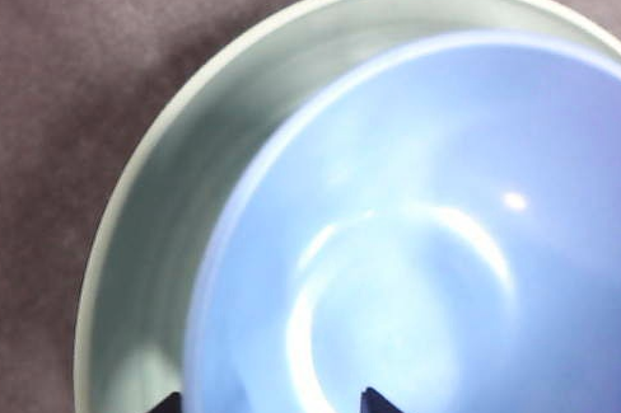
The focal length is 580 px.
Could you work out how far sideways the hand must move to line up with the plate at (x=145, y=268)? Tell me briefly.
About 1.3 inches left.
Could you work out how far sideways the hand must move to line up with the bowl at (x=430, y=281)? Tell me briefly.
About 1.7 inches right.
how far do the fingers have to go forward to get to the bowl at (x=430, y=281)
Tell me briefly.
Looks like 2.0 inches.
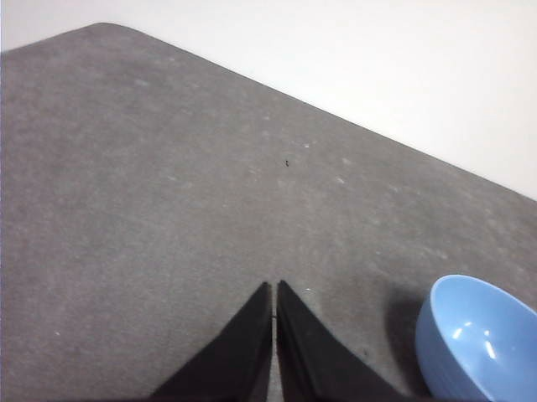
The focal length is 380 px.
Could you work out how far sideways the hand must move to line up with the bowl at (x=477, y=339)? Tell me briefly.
About 6.5 inches right.
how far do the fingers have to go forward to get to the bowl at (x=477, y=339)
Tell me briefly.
Looks like 5.9 inches.
